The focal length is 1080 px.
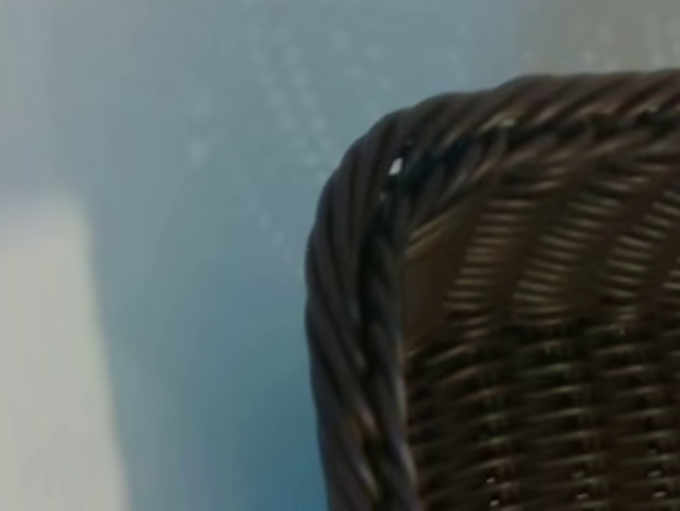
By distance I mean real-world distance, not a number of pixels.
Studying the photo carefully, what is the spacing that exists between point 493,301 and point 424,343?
1.6cm

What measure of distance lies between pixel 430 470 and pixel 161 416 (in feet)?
0.17

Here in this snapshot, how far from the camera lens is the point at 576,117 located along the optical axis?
162 mm

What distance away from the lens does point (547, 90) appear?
161mm

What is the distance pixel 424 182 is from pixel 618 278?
70mm

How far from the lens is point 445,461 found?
208 millimetres

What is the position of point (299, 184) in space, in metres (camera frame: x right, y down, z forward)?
(-0.008, -0.014, 0.214)

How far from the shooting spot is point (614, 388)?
21.9 centimetres

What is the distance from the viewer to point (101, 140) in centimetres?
20.5

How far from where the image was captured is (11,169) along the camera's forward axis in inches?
7.88

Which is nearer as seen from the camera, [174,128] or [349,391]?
[349,391]

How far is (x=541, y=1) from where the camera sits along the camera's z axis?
0.765 feet

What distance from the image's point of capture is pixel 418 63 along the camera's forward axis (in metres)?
0.22

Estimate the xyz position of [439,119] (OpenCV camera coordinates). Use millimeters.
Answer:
(14, -20, 157)

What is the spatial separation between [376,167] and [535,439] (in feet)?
0.28

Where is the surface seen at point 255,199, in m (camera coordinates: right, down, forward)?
(-0.016, -0.011, 0.211)

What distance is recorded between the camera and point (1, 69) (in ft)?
0.66

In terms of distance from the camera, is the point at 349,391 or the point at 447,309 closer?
the point at 349,391
